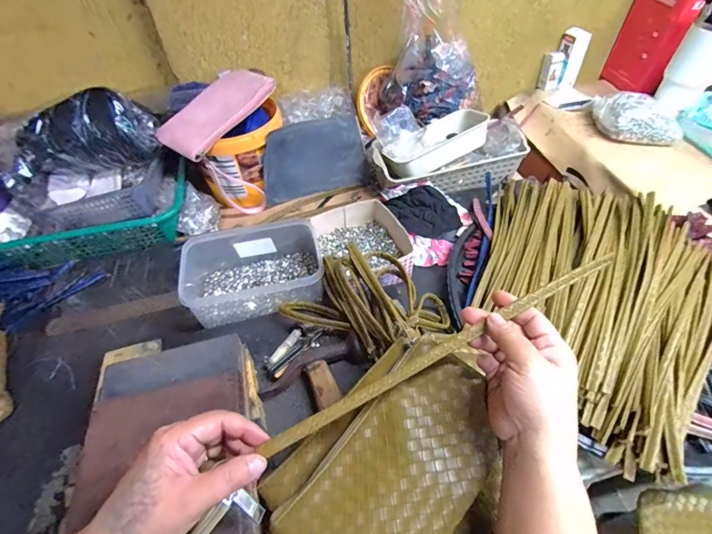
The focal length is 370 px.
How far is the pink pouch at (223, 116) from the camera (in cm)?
65.6
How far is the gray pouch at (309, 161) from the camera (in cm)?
74.5
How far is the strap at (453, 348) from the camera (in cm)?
30.0
